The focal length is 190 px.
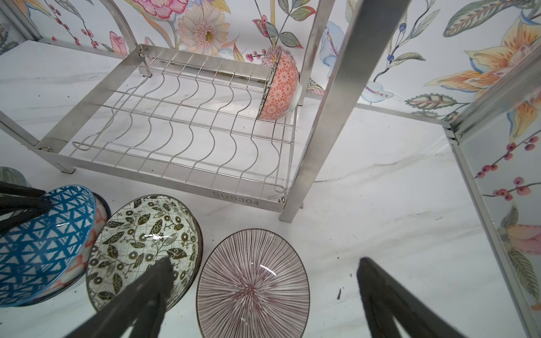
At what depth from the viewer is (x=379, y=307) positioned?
8.0cm

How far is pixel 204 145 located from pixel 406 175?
38.9cm

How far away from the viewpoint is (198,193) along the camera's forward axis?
0.273 meters

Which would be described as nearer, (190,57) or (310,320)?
(310,320)

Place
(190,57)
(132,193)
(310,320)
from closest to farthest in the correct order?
(310,320), (132,193), (190,57)

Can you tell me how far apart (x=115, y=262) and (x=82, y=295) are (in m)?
0.078

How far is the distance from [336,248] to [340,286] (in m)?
0.047

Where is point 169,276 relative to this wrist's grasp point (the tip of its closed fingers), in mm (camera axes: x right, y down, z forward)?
(-45, 3, -2)

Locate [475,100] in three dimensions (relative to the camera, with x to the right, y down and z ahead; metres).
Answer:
(0.479, -0.125, 0.425)

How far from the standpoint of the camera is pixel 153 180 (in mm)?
274

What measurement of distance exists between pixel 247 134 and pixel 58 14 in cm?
61.9

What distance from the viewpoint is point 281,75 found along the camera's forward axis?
0.290 m

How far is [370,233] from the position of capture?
0.979 feet

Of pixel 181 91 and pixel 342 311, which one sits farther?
pixel 181 91

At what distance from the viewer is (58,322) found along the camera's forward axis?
8.84 inches

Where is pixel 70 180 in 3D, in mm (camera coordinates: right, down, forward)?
(-326, 34, 318)

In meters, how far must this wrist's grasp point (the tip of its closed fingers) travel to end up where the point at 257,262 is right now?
0.158

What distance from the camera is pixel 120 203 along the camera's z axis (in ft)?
1.000

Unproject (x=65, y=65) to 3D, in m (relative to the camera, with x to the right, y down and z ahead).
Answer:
(-0.502, -0.225, 0.478)

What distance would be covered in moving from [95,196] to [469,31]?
25.79 inches

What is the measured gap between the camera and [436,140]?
16.22 inches

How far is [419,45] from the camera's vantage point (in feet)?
1.256

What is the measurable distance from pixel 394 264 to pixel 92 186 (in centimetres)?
49.2

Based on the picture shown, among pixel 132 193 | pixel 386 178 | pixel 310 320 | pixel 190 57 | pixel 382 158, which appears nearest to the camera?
pixel 310 320

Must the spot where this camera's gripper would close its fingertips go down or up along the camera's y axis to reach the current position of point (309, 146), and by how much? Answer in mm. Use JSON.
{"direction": "up", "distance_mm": 61}

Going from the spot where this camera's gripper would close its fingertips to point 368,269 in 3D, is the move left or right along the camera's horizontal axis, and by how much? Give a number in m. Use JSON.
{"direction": "right", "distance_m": 0.049}

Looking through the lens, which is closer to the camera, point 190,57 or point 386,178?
point 386,178
